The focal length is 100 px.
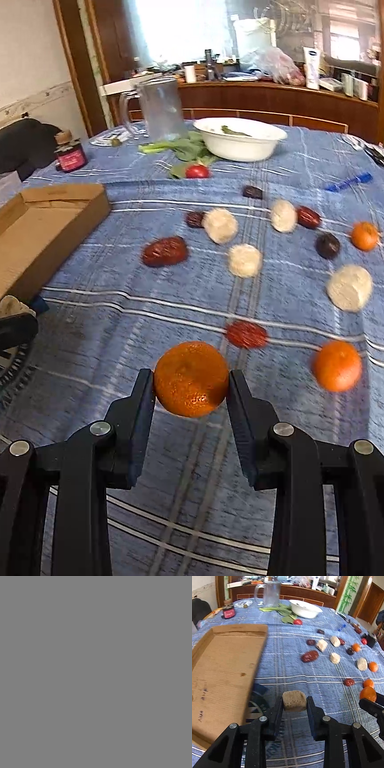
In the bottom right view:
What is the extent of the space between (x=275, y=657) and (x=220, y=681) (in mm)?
141

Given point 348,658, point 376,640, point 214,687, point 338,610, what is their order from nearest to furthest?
point 214,687 < point 348,658 < point 376,640 < point 338,610

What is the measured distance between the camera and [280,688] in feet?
0.630

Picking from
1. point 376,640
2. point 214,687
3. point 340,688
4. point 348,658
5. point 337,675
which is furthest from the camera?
point 376,640

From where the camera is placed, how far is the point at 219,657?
215 mm

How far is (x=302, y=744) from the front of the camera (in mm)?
133

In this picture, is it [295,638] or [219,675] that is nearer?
[219,675]

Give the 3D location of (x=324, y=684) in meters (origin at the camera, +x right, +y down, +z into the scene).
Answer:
(0.079, 0.027, 0.209)

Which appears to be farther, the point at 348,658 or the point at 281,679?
the point at 348,658

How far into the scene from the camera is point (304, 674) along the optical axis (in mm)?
218

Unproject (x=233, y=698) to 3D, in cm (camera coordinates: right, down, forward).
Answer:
(-10.2, 4.9, 16.4)

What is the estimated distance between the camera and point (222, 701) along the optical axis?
156 mm

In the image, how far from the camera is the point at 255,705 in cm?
16.7

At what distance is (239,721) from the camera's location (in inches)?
5.66

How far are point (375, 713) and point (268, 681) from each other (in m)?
0.196

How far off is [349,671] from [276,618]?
1.056 feet

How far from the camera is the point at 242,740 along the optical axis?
0.065m

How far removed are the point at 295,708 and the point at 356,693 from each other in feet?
0.606

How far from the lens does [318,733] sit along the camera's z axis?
6.4 centimetres

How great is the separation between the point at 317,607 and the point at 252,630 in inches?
13.19

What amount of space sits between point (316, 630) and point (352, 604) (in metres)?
1.010

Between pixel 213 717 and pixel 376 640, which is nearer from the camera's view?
pixel 213 717

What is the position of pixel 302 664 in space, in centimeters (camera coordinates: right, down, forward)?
(3.4, -1.7, 23.5)
